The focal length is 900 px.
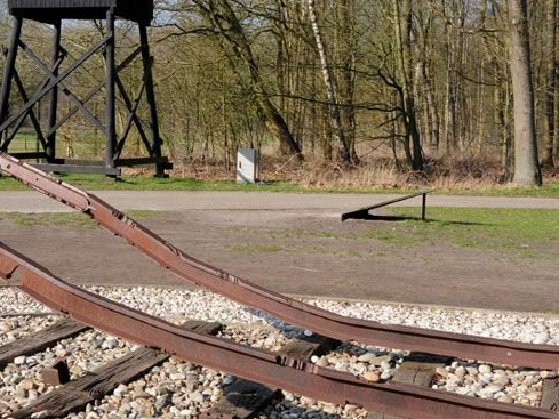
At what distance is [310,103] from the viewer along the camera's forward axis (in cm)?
2722

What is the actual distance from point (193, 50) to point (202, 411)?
22815 mm

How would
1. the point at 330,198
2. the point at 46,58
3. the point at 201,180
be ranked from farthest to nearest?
the point at 46,58, the point at 201,180, the point at 330,198

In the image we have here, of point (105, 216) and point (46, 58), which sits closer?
point (105, 216)

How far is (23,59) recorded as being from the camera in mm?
29822

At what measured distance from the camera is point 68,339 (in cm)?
643

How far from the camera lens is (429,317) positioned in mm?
7541

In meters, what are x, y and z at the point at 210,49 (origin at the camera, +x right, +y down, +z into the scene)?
(-2.08, -4.85, 26.99)

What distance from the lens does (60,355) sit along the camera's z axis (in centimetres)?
601

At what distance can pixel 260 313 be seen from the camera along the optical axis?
7661 mm

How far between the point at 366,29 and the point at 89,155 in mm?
9837

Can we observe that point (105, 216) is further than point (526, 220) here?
No

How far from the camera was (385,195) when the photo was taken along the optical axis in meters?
20.5

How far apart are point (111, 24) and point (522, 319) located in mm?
14795

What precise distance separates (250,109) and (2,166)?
21.1 meters

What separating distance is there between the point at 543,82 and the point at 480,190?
34.3ft

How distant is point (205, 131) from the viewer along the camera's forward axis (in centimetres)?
2823

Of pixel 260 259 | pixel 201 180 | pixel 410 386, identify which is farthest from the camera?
pixel 201 180

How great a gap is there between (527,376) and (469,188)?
16.9 metres

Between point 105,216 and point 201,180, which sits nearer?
point 105,216

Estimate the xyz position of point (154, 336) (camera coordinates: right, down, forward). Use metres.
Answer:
(-0.61, 0.62, 4.42)

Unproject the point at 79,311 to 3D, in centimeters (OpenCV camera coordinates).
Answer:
(-103, 52, 464)

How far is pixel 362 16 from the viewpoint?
27.2 meters
